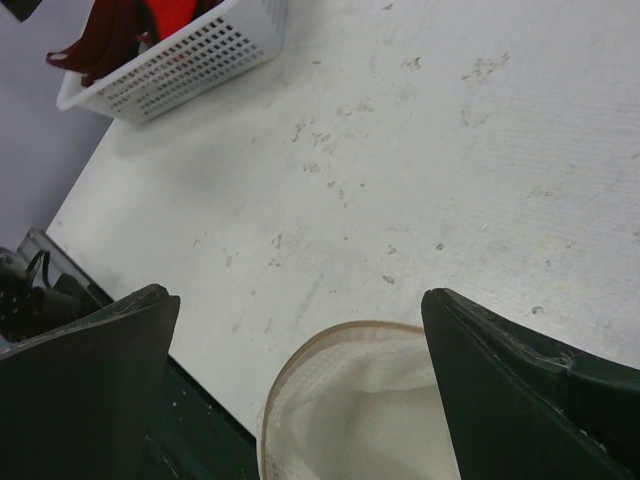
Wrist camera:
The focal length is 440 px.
(1) Work out how far the bag at 354,425 is from the camera's viewpoint.
A) 0.492 metres
B) 0.297 metres
C) 0.815 metres
Solution: B) 0.297 metres
(2) In which direction and by how much should the end effector translate sideways to align with the bag at 354,425?
A) 0.036 metres to the right
B) 0.036 metres to the left
Solution: A) 0.036 metres to the right
(3) By how much should the gripper move forward to bring its tips level with the white perforated basket at 230,39?
A) 0.397 metres
B) 0.274 metres
C) 0.189 metres
Solution: A) 0.397 metres
(4) Must the jaws be moved left so they line up with the white perforated basket at 230,39?
A) No
B) Yes
Solution: B) Yes
